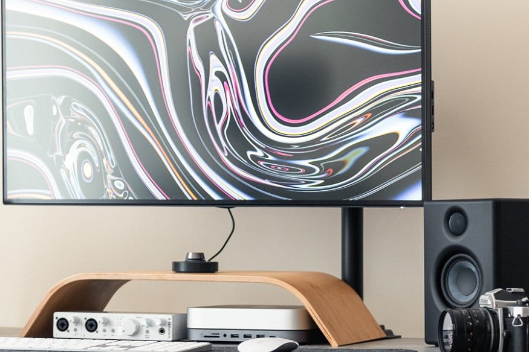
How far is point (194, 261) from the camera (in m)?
2.049
